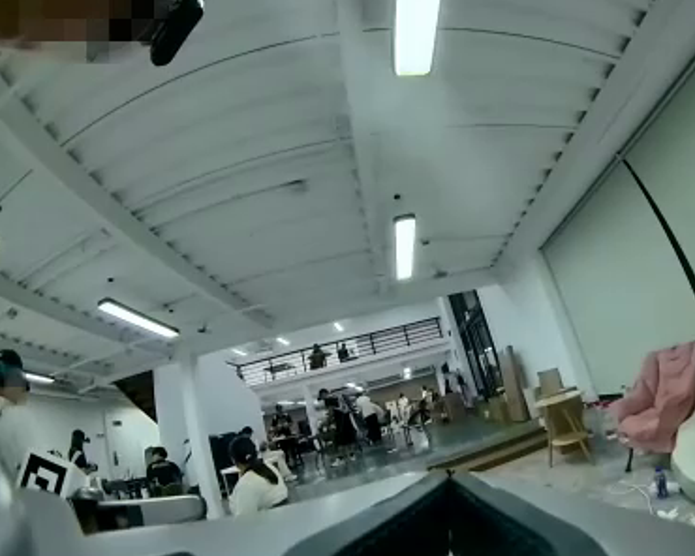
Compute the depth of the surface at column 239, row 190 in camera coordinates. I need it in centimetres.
230.8

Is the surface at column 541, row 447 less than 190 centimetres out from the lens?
Nope

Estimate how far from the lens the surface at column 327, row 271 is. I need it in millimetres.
3633

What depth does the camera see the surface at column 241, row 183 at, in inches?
88.3

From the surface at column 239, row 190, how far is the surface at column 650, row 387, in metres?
3.623

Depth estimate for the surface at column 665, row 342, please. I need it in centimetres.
130.0

